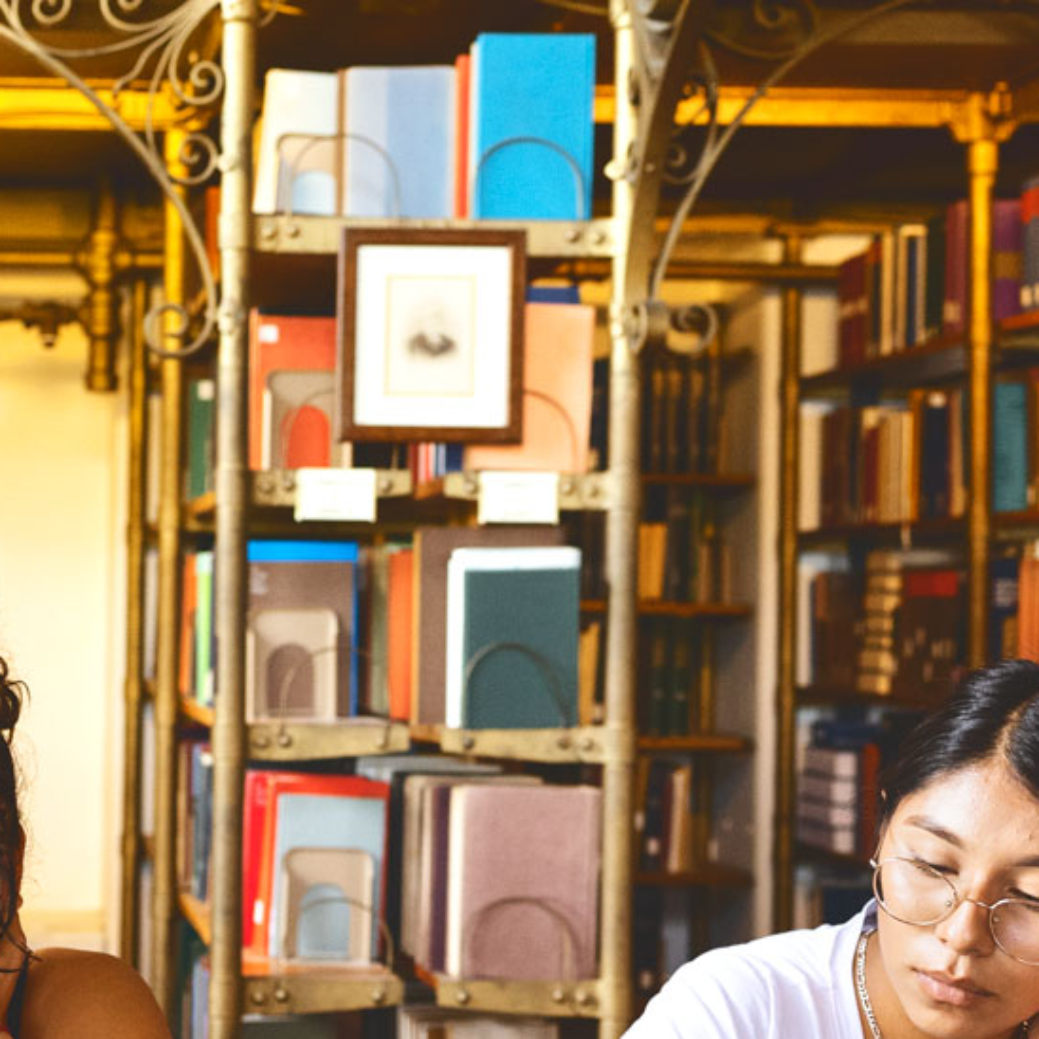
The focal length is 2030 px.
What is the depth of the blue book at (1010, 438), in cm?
426.2
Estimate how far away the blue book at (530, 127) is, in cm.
292.0
